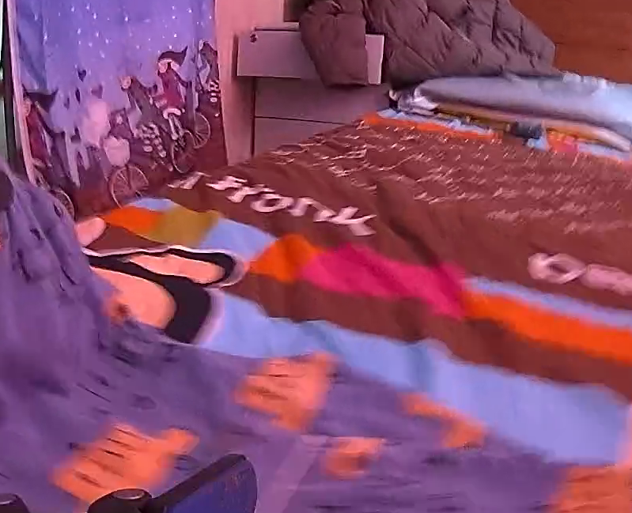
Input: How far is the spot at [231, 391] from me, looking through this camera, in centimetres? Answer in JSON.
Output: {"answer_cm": 32.2}
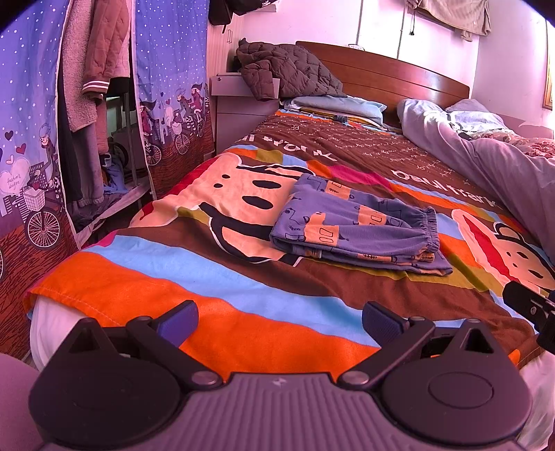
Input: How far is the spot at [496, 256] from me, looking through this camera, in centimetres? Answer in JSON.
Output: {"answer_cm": 37.7}
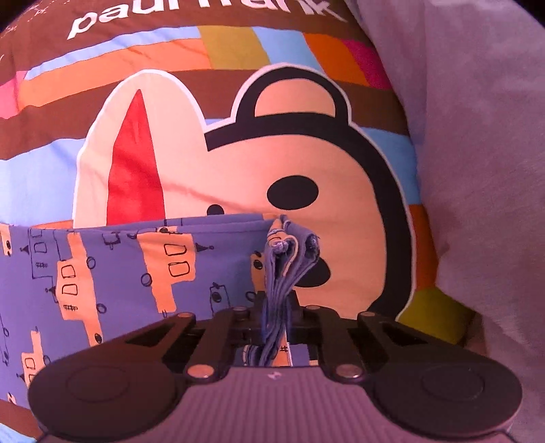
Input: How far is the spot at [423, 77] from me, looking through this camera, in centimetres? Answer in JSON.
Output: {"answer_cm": 16.6}
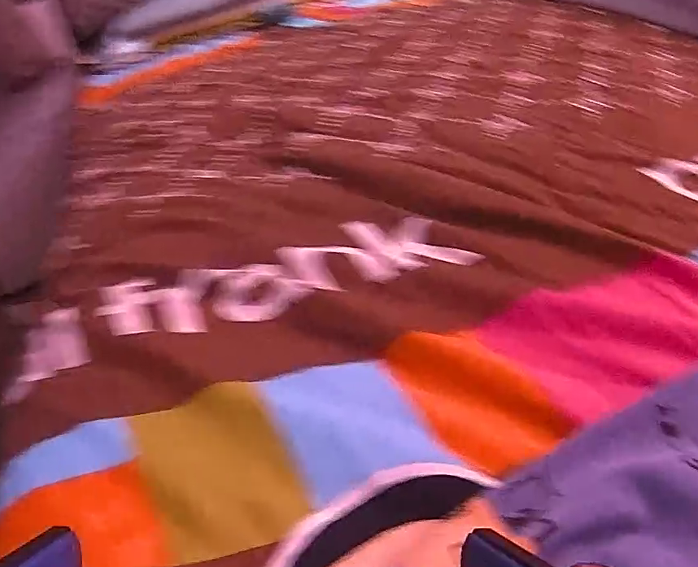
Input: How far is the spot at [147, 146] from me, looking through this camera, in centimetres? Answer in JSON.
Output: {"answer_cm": 62.5}
